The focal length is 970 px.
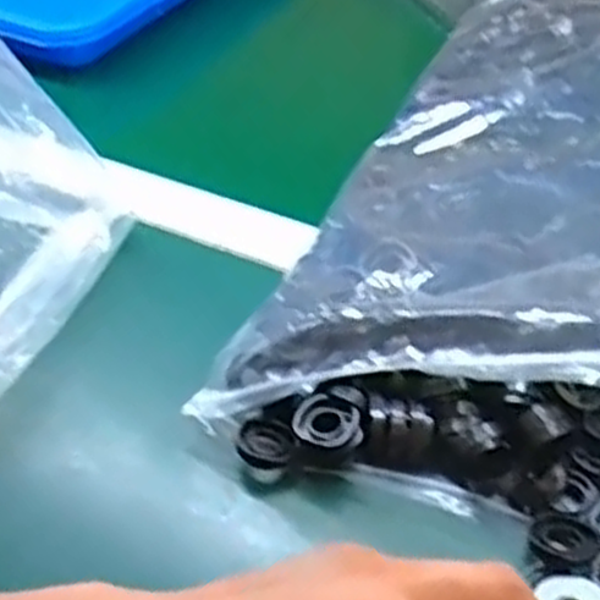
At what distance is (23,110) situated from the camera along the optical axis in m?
0.497

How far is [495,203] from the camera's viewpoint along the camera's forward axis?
0.456 m

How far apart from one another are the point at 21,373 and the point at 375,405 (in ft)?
0.576

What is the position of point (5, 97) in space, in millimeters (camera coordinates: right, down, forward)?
(-150, -103, 496)

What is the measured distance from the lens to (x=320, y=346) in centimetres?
41.0

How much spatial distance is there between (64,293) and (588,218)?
0.827ft

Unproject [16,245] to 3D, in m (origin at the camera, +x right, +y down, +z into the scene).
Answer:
(-0.159, -0.030, 0.540)

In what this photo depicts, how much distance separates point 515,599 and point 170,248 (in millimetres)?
300

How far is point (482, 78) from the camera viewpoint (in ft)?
1.749

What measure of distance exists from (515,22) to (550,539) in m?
0.311

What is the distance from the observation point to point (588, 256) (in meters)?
0.413

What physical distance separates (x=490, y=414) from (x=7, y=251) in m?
0.284

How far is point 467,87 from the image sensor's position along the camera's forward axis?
0.529m

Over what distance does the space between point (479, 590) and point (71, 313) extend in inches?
10.85

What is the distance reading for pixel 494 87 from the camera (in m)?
0.525

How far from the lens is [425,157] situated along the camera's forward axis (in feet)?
1.638

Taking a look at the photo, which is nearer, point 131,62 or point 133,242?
point 133,242

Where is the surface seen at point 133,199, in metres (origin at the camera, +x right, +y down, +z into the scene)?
(-0.099, -0.059, 0.578)

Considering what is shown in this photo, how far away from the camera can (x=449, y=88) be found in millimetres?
530
